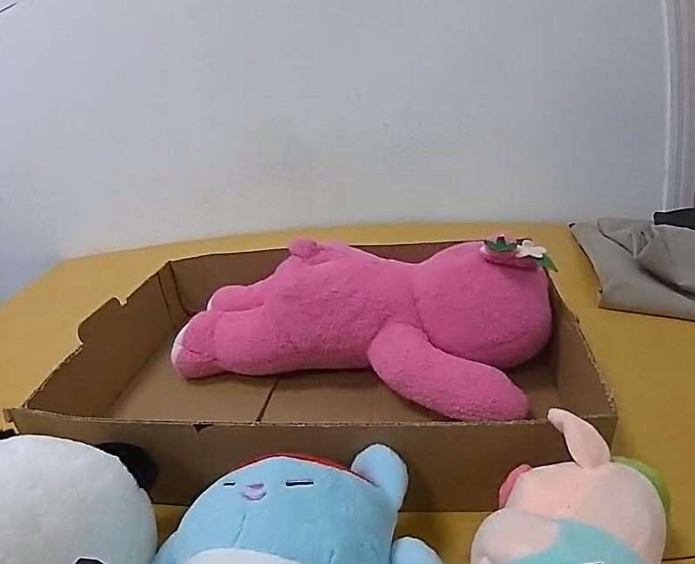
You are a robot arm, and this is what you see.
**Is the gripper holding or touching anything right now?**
No gripper is visible

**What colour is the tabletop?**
Yellow

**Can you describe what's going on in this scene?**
A large pink plush toy lies face down in a shallow cardboard box on a yellow table. Three more plush toys, one white and black, one light blue and one pale pink, are lined up in front of the box. Some folded grey fabric sits off to the right, with a plain pale wall behind.

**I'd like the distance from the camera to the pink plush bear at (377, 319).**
18.3 in

